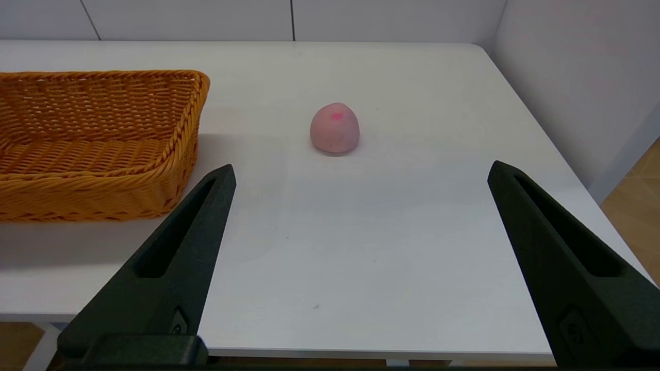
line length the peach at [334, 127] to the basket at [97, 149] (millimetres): 286
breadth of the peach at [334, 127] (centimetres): 6
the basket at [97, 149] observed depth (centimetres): 40
